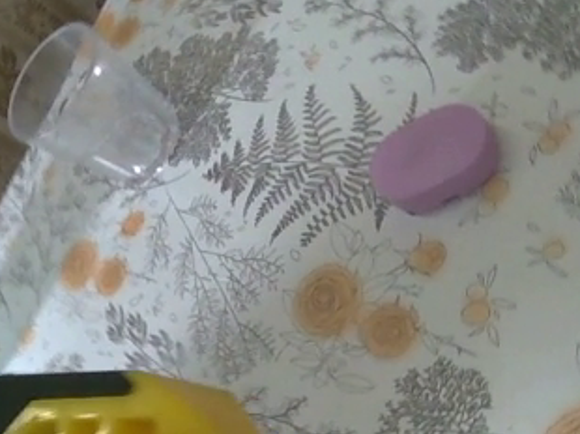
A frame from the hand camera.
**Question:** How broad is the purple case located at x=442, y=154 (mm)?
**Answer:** ~59 millimeters

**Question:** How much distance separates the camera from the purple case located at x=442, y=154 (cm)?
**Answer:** ~33.8 centimeters

